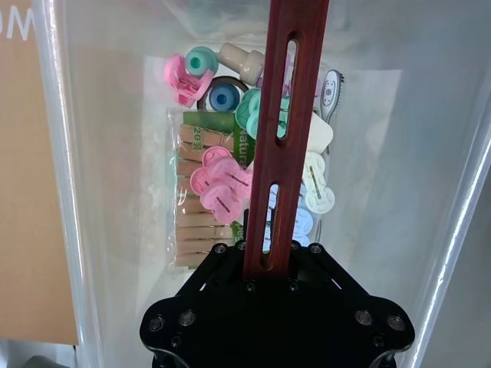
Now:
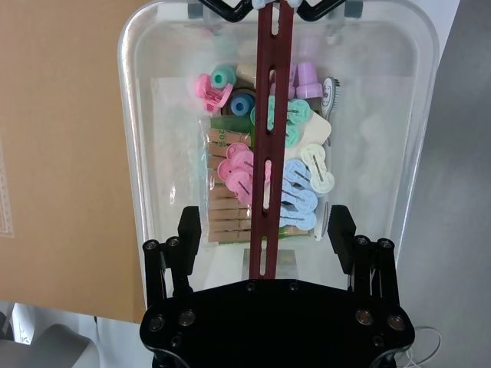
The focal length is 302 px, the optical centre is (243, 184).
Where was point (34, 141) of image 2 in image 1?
[17, 177]
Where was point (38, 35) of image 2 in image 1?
[24, 79]
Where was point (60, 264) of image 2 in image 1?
[42, 296]
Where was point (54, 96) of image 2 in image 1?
[39, 135]
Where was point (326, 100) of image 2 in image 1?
moved
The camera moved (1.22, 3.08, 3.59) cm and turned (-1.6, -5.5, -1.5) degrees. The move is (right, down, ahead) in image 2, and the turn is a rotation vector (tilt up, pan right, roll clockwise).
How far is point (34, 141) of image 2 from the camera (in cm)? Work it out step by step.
In image 1: (17, 177)
Lens distortion: small
Without the rotation = (17, 177) rotated by (1.6, 5.5, 1.5) degrees = (59, 164)
Disparity in x = 59 − 34 = 25 px
Pixels from centre = 59 − 243 = -184 px
Depth = (focal length × move right − pixels from centre × move ahead) / disparity = (302 × 1.22 − (-184) × 3.59) / 25 = (368.44 − (-660.56)) / 25 = 1029 / 25 = 41.2 cm
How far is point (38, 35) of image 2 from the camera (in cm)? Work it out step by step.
In image 1: (24, 79)
Lens distortion: small
Without the rotation = (24, 79) rotated by (1.6, 5.5, 1.5) degrees = (66, 71)
Disparity in y = 71 − 35 = 36 px
Pixels from centre = 71 − 184 = -113 px
Depth = (focal length × move down − pixels from centre × move ahead) / disparity = (302 × 3.08 − (-113) × 3.59) / 36 = (930.16 − (-405.67)) / 36 = 1335.83 / 36 = 37.1 cm
